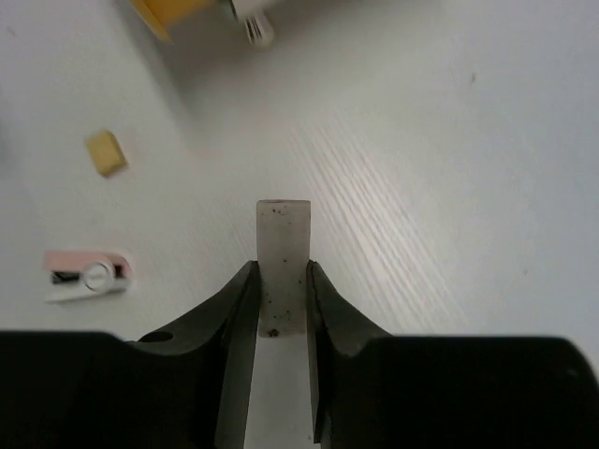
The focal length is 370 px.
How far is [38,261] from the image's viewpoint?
0.31m

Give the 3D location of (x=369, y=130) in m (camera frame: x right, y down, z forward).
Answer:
(0.054, -0.078, 0.287)

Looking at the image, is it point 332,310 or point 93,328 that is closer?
point 332,310

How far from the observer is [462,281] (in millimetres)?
269

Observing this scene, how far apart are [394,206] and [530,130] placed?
11.7cm

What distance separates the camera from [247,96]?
302 mm

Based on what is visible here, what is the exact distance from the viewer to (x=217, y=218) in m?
0.29

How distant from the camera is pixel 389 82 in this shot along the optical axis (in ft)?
0.95

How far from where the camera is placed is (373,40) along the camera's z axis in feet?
0.96

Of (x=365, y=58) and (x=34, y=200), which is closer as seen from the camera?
(x=365, y=58)

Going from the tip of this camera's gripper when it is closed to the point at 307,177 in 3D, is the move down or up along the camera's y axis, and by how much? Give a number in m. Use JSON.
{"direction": "up", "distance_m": 0.058}

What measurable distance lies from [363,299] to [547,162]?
0.17 meters

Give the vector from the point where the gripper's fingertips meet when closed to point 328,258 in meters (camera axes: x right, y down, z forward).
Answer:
(0.029, 0.005, 0.132)

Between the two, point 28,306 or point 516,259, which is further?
point 28,306

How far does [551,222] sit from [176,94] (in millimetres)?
312

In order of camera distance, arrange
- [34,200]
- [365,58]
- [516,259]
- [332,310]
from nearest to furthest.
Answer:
1. [332,310]
2. [516,259]
3. [365,58]
4. [34,200]

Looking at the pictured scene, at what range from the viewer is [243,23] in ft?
1.01

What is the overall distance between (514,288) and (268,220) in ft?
0.71

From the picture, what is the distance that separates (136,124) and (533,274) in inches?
13.24

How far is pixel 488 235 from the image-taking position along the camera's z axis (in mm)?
270

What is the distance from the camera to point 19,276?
31.0 cm

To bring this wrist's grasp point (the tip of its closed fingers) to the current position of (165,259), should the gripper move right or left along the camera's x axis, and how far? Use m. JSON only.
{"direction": "left", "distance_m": 0.103}

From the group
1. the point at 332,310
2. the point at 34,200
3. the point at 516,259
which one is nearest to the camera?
the point at 332,310

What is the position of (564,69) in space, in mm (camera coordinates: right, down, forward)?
(201, -122, 275)

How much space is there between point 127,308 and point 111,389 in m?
0.29

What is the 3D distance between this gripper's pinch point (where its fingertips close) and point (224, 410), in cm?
7.4

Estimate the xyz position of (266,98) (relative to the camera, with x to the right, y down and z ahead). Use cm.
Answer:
(-2.7, -10.8, 30.0)
